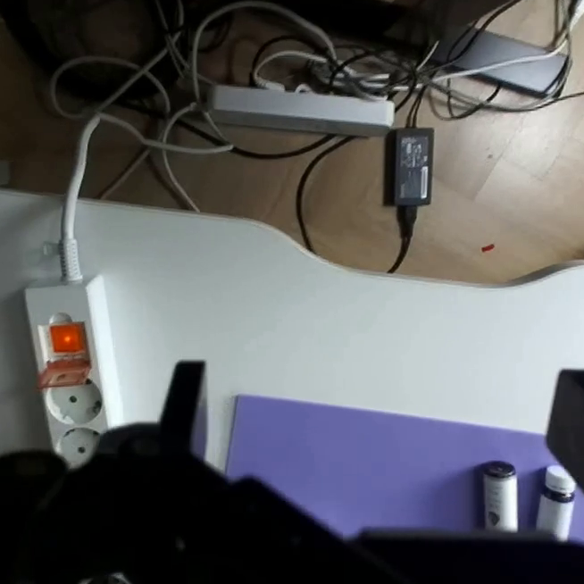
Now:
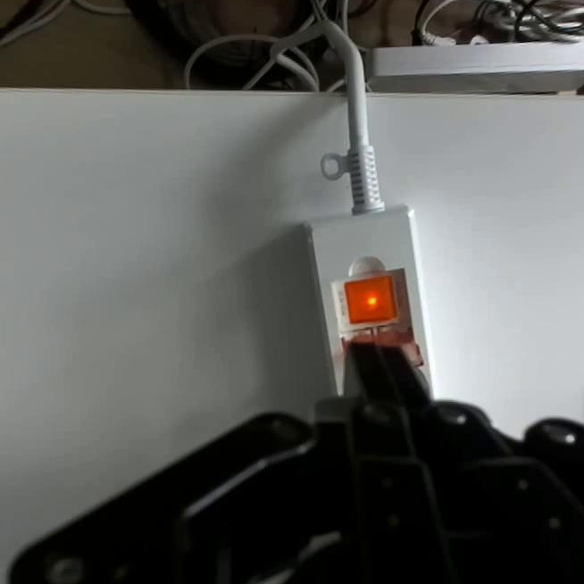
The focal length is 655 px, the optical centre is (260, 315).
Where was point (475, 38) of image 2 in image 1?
[301, 86]
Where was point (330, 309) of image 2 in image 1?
[38, 343]
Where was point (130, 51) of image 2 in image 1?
[3, 57]
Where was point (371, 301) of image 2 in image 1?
[67, 339]
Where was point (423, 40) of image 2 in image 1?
[256, 83]
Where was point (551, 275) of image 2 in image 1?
[197, 326]
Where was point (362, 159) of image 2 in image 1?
[66, 248]
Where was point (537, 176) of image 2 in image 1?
[188, 264]
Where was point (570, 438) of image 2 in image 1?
on the gripper
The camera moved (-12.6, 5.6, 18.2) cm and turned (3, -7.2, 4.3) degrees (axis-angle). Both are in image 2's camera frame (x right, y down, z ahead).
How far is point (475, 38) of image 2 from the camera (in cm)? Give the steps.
In image 1: (301, 86)
Lens distortion: small
Corrected for the turn = (301, 86) rotated by (-3, 7.2, -4.3) degrees = (367, 115)
Disparity in x = 367 − 475 = -108 px
Pixels from centre = 367 − 260 = 107 px
Depth = (focal length × move right − pixels from centre × move ahead) ÷ disparity = (655 × (-12.6) − 107 × 18.2) ÷ (-108) = (-8253 − 1947.4) ÷ (-108) = -10200.4 ÷ (-108) = 94.4 cm
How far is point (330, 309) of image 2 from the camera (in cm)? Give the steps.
In image 1: (38, 343)
Lens distortion: small
Corrected for the turn = (38, 343) rotated by (-3, 7.2, -4.3) degrees = (130, 389)
Disparity in x = 130 − 330 = -200 px
Pixels from centre = 130 − 260 = -130 px
Depth = (focal length × move right − pixels from centre × move ahead) ÷ disparity = (655 × (-12.6) − (-130) × 18.2) ÷ (-200) = (-8253 − (-2366)) ÷ (-200) = -5887 ÷ (-200) = 29.4 cm
